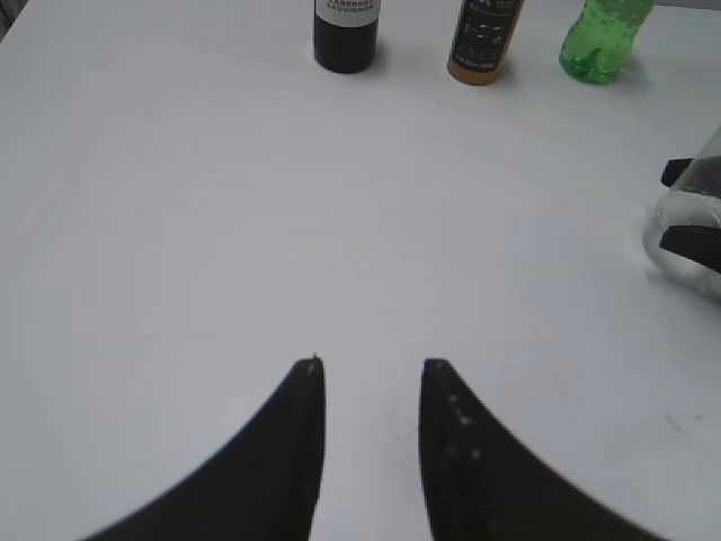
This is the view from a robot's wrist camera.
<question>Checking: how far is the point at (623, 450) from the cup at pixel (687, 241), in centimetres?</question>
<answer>Approximately 14.5 centimetres.</answer>
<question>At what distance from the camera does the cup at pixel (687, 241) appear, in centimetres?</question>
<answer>Approximately 37.2 centimetres.</answer>
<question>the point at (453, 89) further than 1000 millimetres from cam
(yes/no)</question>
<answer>No.</answer>
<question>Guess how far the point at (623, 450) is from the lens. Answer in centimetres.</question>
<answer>Approximately 33.5 centimetres.</answer>
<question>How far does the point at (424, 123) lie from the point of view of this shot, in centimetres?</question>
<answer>Approximately 50.6 centimetres.</answer>
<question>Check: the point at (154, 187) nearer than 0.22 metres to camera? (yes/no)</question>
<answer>No.</answer>
